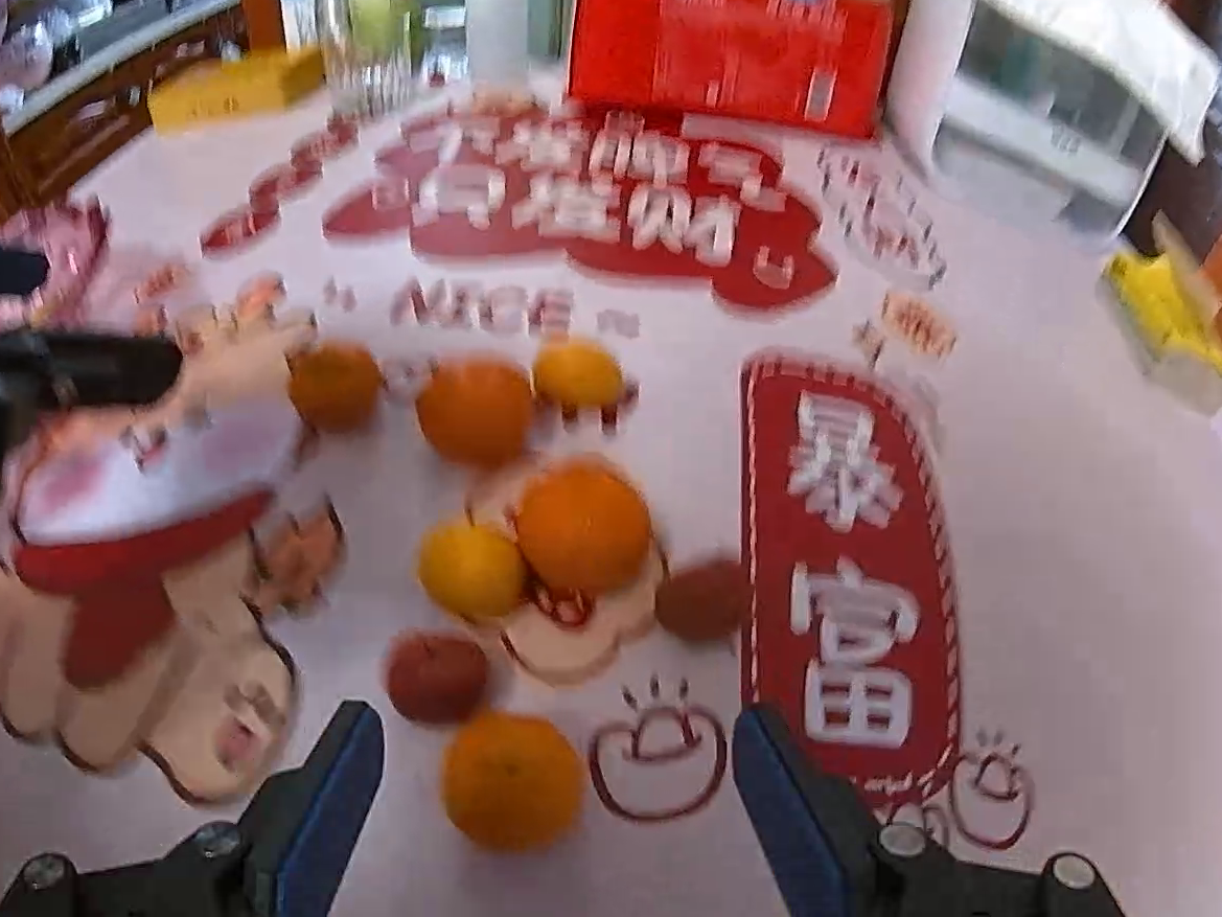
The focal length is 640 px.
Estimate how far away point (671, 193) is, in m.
0.381
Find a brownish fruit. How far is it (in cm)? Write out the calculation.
Pixel: (436, 674)
Edges: (386, 678), (488, 678)
Size in pixels = 488 - 386 = 102 px
Actual size ~ 3.1 cm
Distance from the camera = focal length * actual size / size in pixels = 640 * 3.1 / 102 = 19.5 cm
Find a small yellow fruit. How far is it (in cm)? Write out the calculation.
Pixel: (470, 571)
Edges: (420, 557), (524, 586)
Size in pixels = sqrt((524 - 420)**2 + (586 - 557)**2) = 108 px
Actual size ~ 3.5 cm
Distance from the camera = focal length * actual size / size in pixels = 640 * 3.5 / 108 = 20.7 cm
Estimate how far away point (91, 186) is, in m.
0.436
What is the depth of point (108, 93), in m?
0.949
